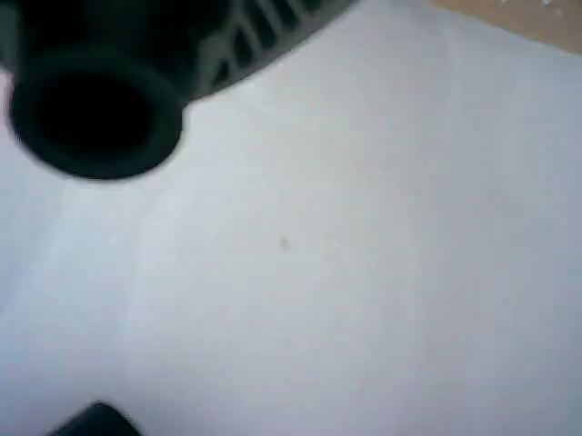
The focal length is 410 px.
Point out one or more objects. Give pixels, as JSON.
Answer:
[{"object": "black cylindrical sleeve", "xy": [91, 118]}]

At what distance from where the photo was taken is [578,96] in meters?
0.16
